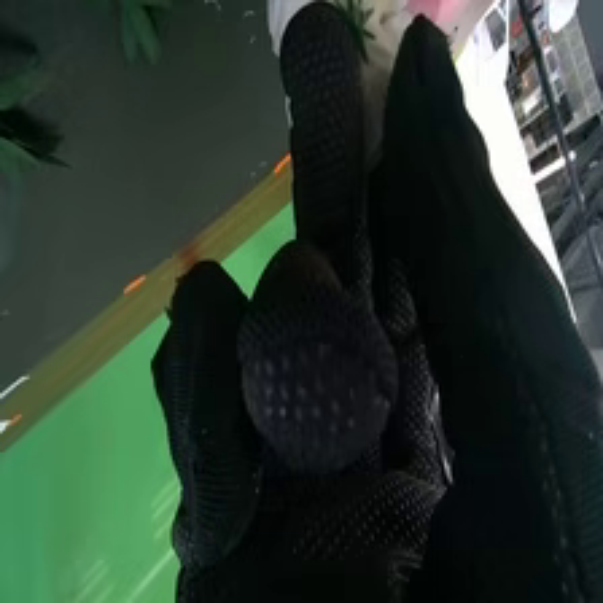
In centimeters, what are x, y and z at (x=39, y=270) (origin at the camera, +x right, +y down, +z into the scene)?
(-14.1, -0.9, 16.0)

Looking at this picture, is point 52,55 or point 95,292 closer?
point 52,55

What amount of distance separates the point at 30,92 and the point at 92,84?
18 mm

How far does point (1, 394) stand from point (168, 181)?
0.557 ft

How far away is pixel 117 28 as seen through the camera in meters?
0.103

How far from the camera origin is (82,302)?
8.47 inches

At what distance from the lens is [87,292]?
8.31 inches

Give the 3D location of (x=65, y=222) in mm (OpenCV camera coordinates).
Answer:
(-117, -21, 148)

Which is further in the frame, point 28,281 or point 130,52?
point 28,281

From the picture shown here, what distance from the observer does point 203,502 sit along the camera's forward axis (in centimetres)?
7.1

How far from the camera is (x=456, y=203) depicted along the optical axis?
0.064m

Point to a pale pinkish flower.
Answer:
[453, 12]

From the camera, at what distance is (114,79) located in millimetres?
115

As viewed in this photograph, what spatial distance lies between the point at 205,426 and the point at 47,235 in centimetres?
13.1

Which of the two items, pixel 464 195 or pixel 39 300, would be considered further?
pixel 39 300

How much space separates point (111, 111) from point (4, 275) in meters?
0.077

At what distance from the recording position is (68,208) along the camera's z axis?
143 mm

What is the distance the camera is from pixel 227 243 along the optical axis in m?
0.363
